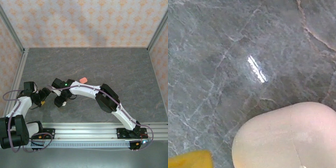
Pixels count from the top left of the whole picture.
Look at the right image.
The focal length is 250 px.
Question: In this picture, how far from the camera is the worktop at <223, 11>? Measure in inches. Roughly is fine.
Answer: 4 in.

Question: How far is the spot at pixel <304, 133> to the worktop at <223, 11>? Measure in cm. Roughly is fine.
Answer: 6 cm.

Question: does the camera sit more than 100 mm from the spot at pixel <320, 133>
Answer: No.

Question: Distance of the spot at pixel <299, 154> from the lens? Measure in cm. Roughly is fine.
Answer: 8 cm.

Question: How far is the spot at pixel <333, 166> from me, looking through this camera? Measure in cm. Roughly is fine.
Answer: 8 cm.

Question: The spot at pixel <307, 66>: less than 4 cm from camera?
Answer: No.

